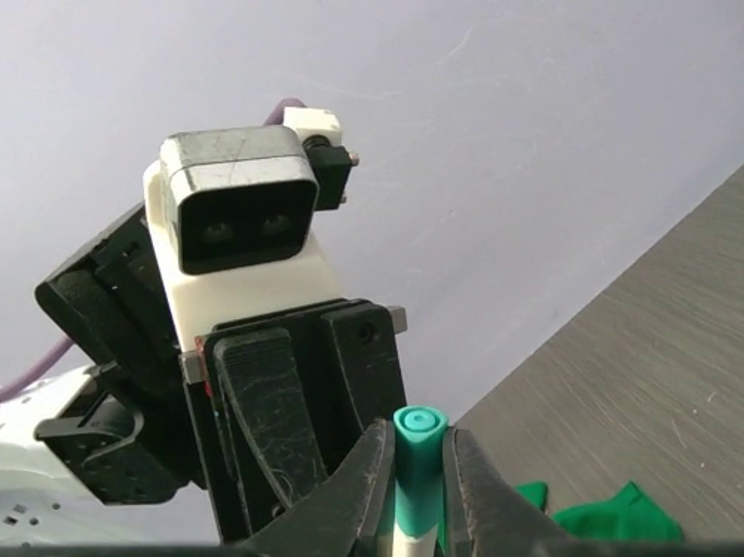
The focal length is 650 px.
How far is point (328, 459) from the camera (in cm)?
20.7
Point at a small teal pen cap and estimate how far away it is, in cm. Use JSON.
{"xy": [418, 419], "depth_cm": 14.2}
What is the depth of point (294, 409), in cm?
19.5
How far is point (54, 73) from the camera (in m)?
0.591
